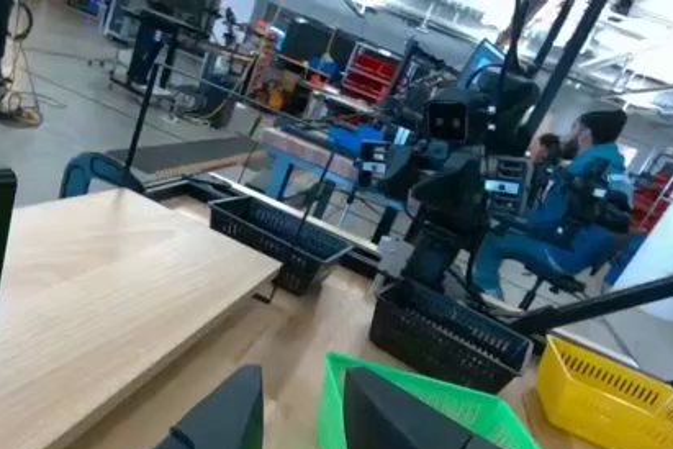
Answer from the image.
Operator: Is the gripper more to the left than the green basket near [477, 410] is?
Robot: yes
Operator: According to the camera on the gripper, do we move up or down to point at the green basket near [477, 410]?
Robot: down
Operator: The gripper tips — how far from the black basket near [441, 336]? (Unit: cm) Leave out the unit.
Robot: 44.1
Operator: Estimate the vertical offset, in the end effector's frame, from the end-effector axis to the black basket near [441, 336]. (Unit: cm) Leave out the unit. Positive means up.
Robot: -15.6
